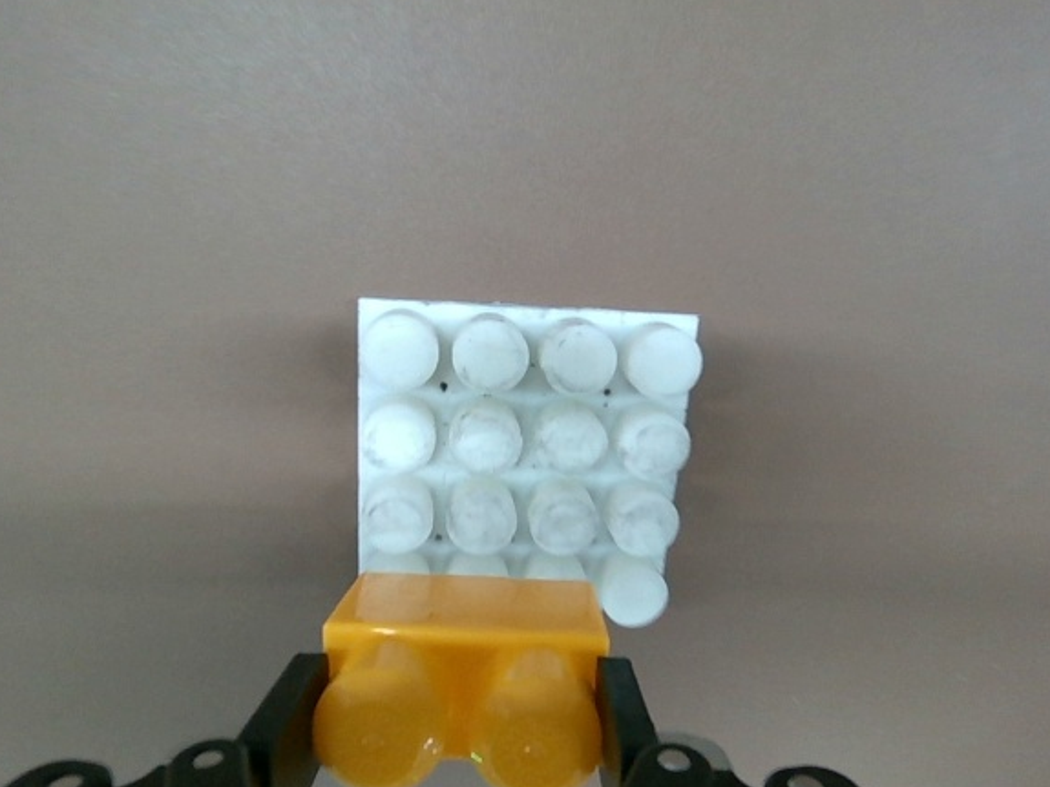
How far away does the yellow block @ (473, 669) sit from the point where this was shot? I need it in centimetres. Depth: 15.2 centimetres.
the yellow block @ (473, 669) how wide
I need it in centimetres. I'd say 5.3 centimetres.
